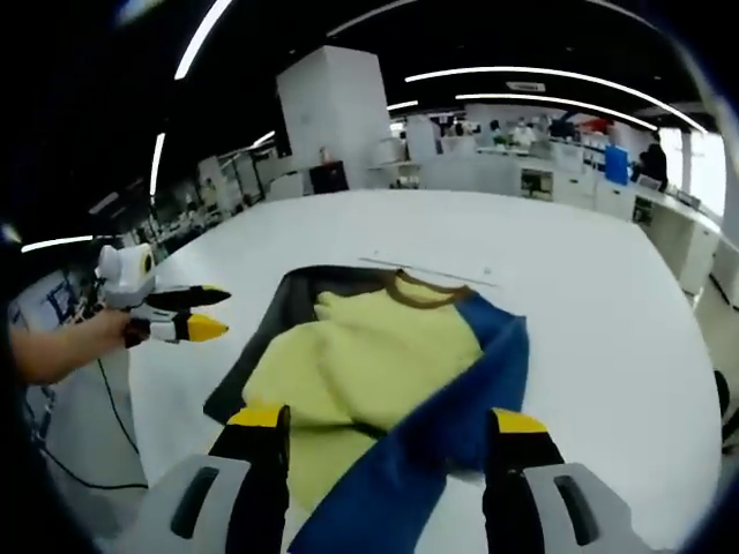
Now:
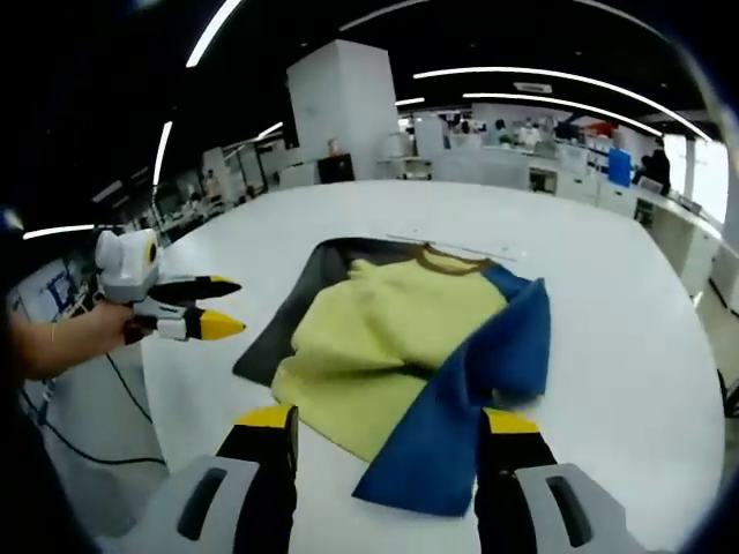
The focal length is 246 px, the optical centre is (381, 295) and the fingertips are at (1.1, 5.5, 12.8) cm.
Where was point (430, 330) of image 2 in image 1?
[384, 384]
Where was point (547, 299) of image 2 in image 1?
[527, 345]
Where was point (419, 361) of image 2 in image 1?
[369, 421]
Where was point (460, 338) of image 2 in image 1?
[417, 397]
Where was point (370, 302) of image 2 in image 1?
[322, 352]
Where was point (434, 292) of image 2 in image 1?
[400, 332]
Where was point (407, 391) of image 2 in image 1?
[354, 449]
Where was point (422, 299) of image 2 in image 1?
[385, 342]
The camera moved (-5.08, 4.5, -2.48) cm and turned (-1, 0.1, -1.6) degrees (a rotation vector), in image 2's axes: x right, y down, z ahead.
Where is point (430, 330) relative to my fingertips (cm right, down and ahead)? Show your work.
Same point in image 1: (384, 384)
Lens distortion: small
Corrected for the turn = (384, 384) rotated by (1, -0.1, 1.6) degrees = (381, 379)
Disparity in x = 381 - 430 = -49 px
Pixels from centre = 381 - 381 = 0 px
Depth = (focal length * move right - pixels from centre * move ahead) / disparity = (246 * (-5.08) - 0 * (-2.48)) / (-49) = (-1249.68 - 0) / (-49) = -1249.68 / (-49) = 25.5 cm
Right of the camera = (x - centre x) * depth / focal length = (430 - 381) * 25.5 / 246 = 5.1 cm
Down from the camera = (y - centre y) * depth / focal length = (330 - 295) * 25.5 / 246 = 3.6 cm
From the fingertips = (right, down, depth) - fingertips = (5.1, 3.6, 25.5) - (1.1, 5.5, 12.8) = (4.0, -1.9, 12.7) cm
Between the fingers? no
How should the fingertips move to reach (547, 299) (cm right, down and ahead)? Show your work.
Same point in image 1: (527, 345)
Lens distortion: too large to triangulate
Depth: about 24.8 cm
Right of the camera: about 20.0 cm
Down from the camera: about 0.5 cm
From the fingertips = (right, down, depth) - fingertips = (20.0, 0.5, 24.8) - (1.1, 5.5, 12.8) = (18.9, -5.0, 12.0) cm
Between the fingers? no
